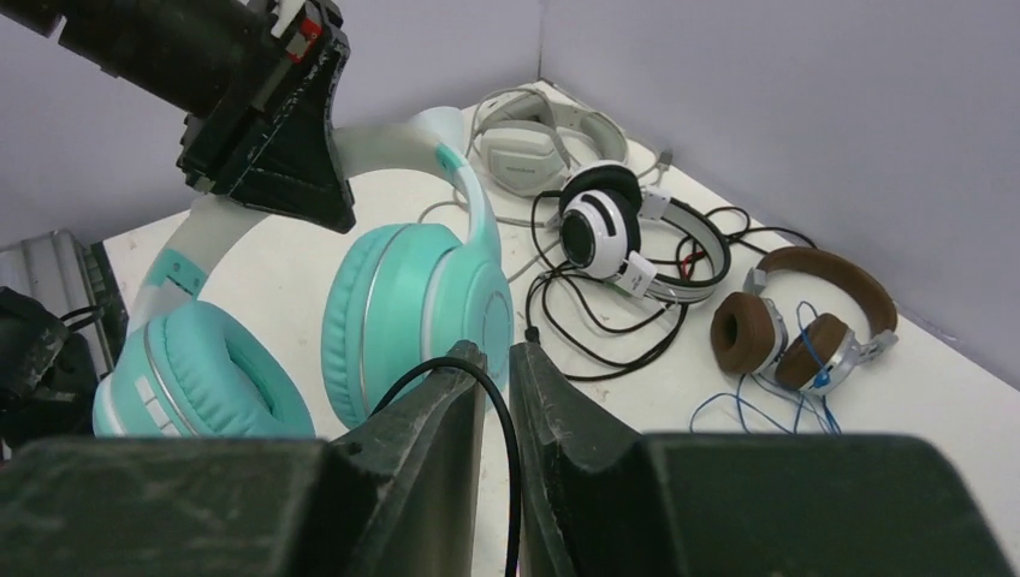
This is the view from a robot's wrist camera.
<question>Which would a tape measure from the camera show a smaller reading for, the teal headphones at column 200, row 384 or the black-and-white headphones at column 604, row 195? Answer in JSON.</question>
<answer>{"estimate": "the teal headphones"}</answer>
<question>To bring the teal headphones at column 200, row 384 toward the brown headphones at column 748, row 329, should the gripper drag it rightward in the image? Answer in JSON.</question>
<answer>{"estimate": "yes"}</answer>
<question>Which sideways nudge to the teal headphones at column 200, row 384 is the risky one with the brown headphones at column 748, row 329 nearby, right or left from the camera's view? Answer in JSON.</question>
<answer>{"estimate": "right"}</answer>
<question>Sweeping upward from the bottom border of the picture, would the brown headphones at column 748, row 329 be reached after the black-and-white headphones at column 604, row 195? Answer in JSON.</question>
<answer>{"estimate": "no"}</answer>
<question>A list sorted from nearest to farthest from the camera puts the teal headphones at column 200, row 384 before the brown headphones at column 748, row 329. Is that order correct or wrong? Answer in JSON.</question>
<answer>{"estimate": "correct"}</answer>
